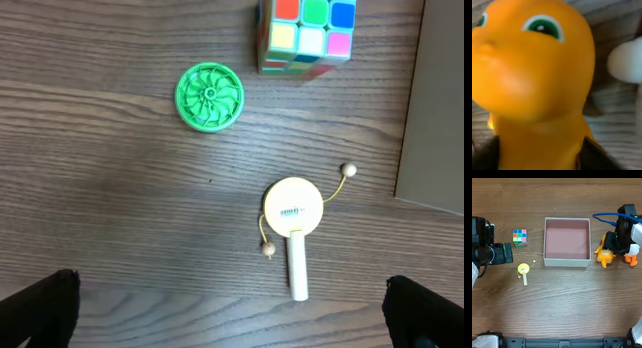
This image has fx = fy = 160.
### How far must the arm move sideways so the gripper is aligned with the orange toy at (528, 63)? I need it in cm.
0.3 cm left

### For the gripper to line up with the orange toy at (528, 63), what vertical move in the tool frame is needed? I need it in cm.
5.4 cm up

